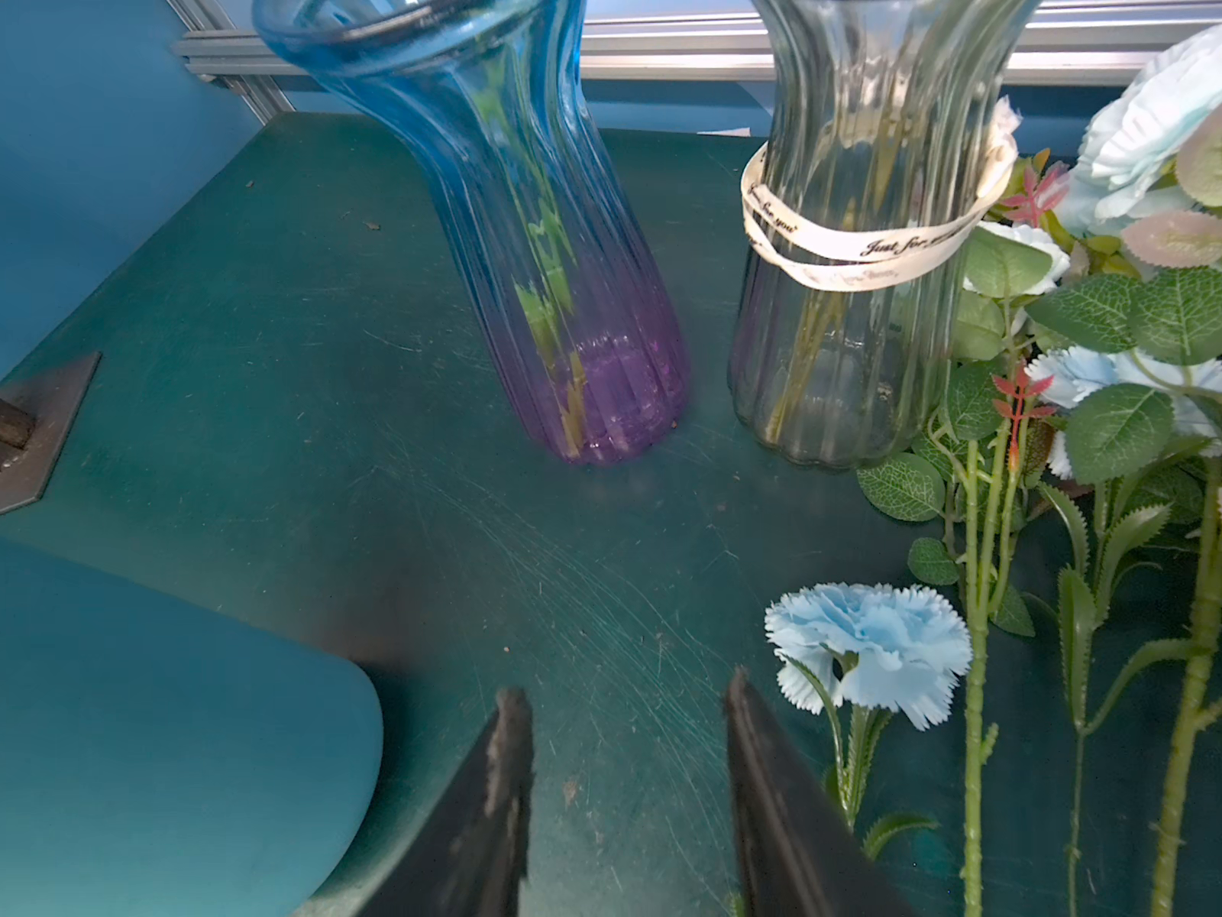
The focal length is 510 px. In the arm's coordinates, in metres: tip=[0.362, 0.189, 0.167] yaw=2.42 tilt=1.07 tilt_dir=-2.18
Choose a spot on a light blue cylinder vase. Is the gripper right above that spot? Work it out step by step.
Light blue cylinder vase: at (130, 756)
Where the gripper would land: (692, 775)
Offset right in the image ≈ -0.143 m
Offset up in the image ≈ -0.002 m
Image right, in the arm's axes = (cos(yaw), sin(yaw)) = (cos(2.42), sin(2.42)) = (-0.751, 0.661)
Image up, in the arm's axes = (-sin(yaw), cos(yaw)) = (-0.661, -0.751)
Move = offset right × image right + offset up × image up = -0.143 × (-0.751, 0.661) + (-0.002) × (-0.661, -0.751) = (0.109, -0.093) m
New position = tip + move = (0.362, 0.189) + (0.109, -0.093) = (0.471, 0.096) m
Length of the move = √(0.109² + (-0.093)²) = 0.143 m
Lined up (within 0.02 m)? 0.143 ≥ 0.02, so no
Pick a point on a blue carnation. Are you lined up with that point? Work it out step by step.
Blue carnation: at (884, 647)
Where the gripper would land: (692, 775)
Offset right in the image ≈ 0.077 m
Offset up in the image ≈ 0.035 m
Image right, in the arm's axes = (cos(yaw), sin(yaw)) = (cos(2.42), sin(2.42)) = (-0.751, 0.661)
Image up, in the arm's axes = (-sin(yaw), cos(yaw)) = (-0.661, -0.751)
Move = offset right × image right + offset up × image up = 0.077 × (-0.751, 0.661) + 0.035 × (-0.661, -0.751) = (-0.081, 0.025) m
New position = tip + move = (0.362, 0.189) + (-0.081, 0.025) = (0.281, 0.214) m
Length of the move = √((-0.081)² + 0.025²) = 0.085 m
Lined up (within 0.02 m)? 0.085 ≥ 0.02, so no
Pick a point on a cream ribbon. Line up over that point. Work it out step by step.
Cream ribbon: at (884, 259)
Where the gripper would land: (692, 775)
Offset right in the image ≈ 0.084 m
Offset up in the image ≈ 0.130 m
Image right, in the arm's axes = (cos(yaw), sin(yaw)) = (cos(2.42), sin(2.42)) = (-0.751, 0.661)
Image up, in the arm's axes = (-sin(yaw), cos(yaw)) = (-0.661, -0.751)
Move = offset right × image right + offset up × image up = 0.084 × (-0.751, 0.661) + 0.130 × (-0.661, -0.751) = (-0.149, -0.042) m
New position = tip + move = (0.362, 0.189) + (-0.149, -0.042) = (0.213, 0.147) m
Length of the move = √((-0.149)² + (-0.042)²) = 0.155 m
Lined up before moving (within 0.02 m)? 0.155 ≥ 0.02, so no
